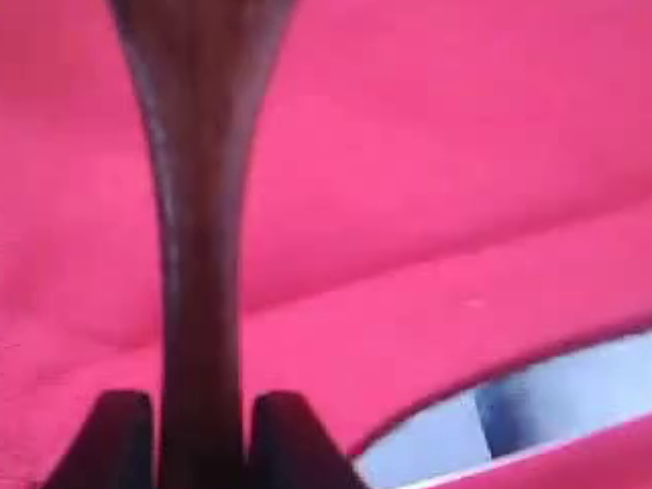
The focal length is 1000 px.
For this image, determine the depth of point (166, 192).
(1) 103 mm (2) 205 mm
1
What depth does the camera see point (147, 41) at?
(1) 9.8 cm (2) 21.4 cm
1
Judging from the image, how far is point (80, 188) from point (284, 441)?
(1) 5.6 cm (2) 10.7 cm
2
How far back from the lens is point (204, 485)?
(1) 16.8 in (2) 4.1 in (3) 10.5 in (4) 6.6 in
2
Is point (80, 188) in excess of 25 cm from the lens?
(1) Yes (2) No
2
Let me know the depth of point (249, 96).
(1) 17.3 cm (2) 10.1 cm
2
